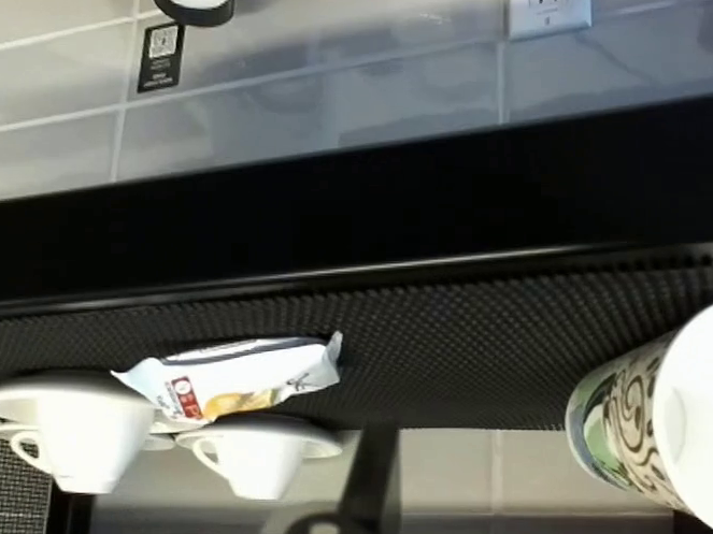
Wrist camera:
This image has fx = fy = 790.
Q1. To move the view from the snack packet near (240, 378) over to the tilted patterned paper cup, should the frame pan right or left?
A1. Right.

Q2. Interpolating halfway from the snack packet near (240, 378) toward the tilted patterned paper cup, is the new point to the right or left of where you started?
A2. Right.

